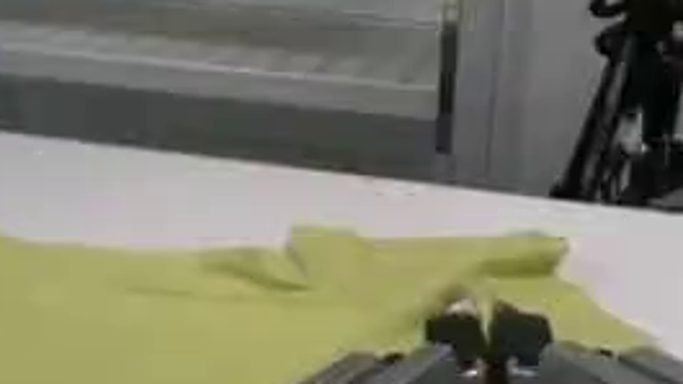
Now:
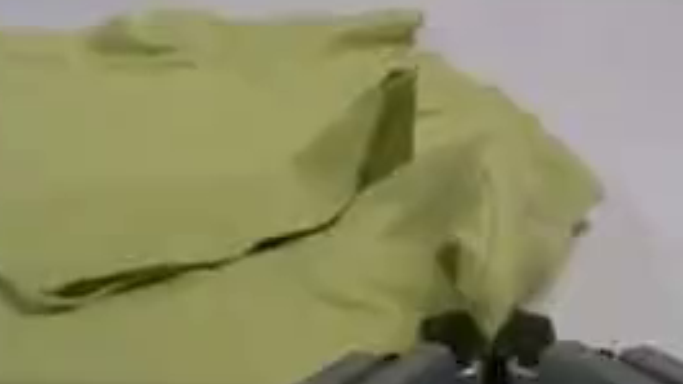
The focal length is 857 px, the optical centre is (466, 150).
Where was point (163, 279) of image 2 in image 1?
out of view
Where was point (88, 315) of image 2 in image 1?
out of view
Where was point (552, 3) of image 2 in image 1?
out of view
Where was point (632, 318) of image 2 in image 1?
out of view
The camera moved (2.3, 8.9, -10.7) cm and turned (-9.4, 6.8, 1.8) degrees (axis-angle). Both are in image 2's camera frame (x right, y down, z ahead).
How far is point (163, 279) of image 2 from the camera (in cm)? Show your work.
Same point in image 1: out of view, so can't triangulate
Depth ≈ 28.8 cm
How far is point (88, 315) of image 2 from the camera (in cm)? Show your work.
Same point in image 1: out of view, so can't triangulate
Depth ≈ 25.9 cm
